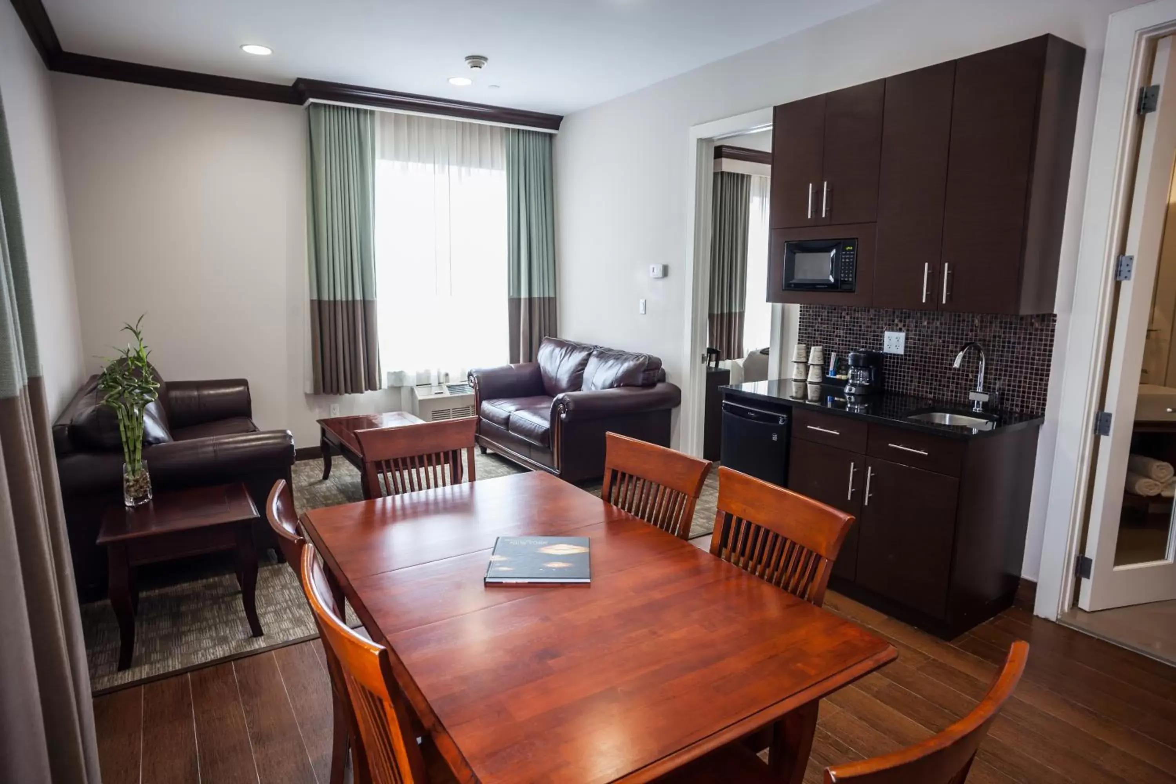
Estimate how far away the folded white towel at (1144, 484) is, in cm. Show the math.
Edges: (1126, 481), (1160, 492)
Physical size ≈ 17.5 cm
Size in the image = sqrt((1160 - 1126)^2 + (492 - 481)^2) = 36 px
Focal length ≈ 670 px
Distance from the camera = focal length * physical size / size in the image = 670 * 17.5 / 36 = 325.7 cm
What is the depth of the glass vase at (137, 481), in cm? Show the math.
Edges: (126, 462), (131, 508)
Physical size ≈ 19.8 cm
Size in the image = sqrt((131 - 126)^2 + (508 - 462)^2) = 46 px
Distance from the camera = focal length * physical size / size in the image = 670 * 19.8 / 46 = 288.4 cm
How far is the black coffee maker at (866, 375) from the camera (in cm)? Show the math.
Edges: (863, 349), (863, 395)
Physical size ≈ 23.8 cm
Size in the image = 395 - 349 = 46 px
Distance from the camera = focal length * physical size / size in the image = 670 * 23.8 / 46 = 346.7 cm
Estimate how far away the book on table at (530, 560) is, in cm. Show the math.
Edges: (489, 560), (590, 560)
Physical size ≈ 25.3 cm
Size in the image = 590 - 489 = 101 px
Distance from the camera = focal length * physical size / size in the image = 670 * 25.3 / 101 = 167.8 cm
